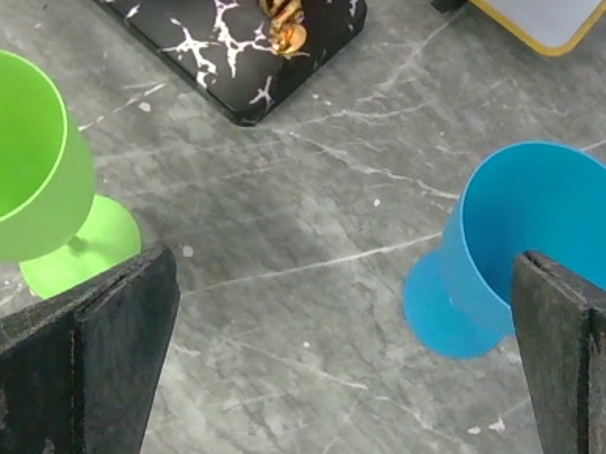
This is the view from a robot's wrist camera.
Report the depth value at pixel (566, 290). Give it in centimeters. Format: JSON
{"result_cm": 11.1}
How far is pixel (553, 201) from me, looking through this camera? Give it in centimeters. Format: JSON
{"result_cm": 29.4}
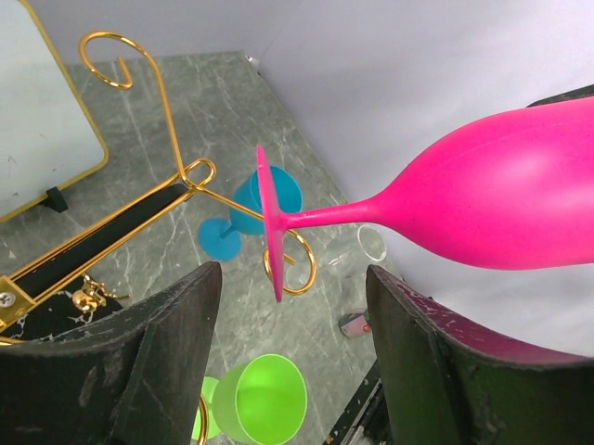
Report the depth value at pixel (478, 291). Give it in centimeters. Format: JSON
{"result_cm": 79.7}
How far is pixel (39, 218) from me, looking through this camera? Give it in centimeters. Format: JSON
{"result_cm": 44.5}
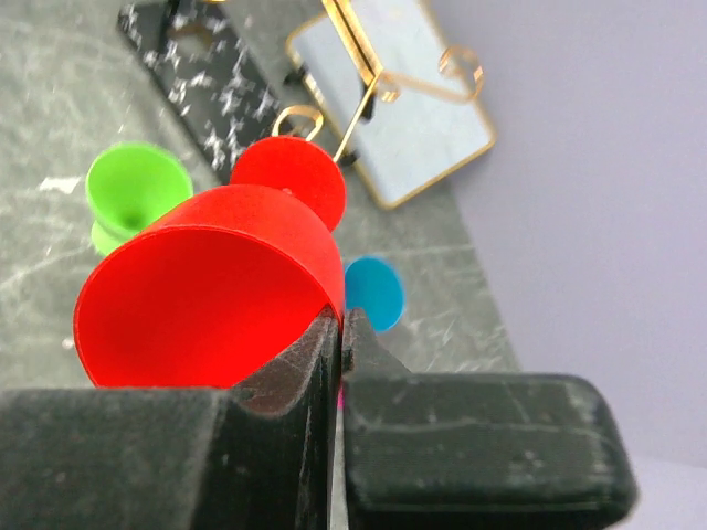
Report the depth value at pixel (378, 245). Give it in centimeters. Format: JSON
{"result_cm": 69.5}
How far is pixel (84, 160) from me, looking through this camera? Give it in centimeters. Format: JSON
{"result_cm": 49.8}
